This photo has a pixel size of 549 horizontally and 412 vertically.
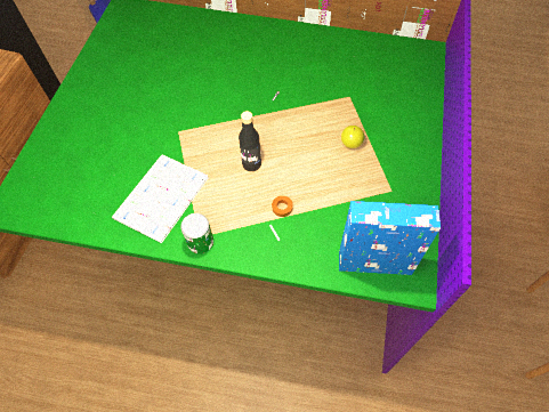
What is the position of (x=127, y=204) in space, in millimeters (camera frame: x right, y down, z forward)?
(-430, -4, 1423)

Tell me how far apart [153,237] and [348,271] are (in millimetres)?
554

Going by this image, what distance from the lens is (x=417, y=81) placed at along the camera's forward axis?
1.660 m

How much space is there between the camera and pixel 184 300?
214.8cm

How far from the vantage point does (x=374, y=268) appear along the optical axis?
1.287 metres

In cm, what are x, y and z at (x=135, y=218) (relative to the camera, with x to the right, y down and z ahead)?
(-40.0, 3.6, 140.0)

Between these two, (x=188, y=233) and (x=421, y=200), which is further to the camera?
(x=421, y=200)

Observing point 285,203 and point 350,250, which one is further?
point 285,203

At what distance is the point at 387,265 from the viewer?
4.138ft

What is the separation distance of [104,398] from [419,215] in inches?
60.32

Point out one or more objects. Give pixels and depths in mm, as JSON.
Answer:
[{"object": "bottle", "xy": [249, 144], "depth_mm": 1363}, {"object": "book", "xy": [161, 198], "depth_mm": 1432}, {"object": "box", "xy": [387, 236], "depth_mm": 1115}, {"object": "can", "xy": [198, 233], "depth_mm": 1262}]

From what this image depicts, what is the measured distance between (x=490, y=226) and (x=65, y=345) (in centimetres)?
199.9

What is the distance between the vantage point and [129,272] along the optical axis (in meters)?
2.220

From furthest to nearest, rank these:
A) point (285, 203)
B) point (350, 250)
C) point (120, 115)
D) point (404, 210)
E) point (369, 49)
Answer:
point (369, 49), point (120, 115), point (285, 203), point (350, 250), point (404, 210)

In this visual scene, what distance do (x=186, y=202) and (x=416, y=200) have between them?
26.93 inches

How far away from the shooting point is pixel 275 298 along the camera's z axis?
2.143 meters

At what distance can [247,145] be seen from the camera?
136.7cm

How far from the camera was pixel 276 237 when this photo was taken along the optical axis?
136.8 cm
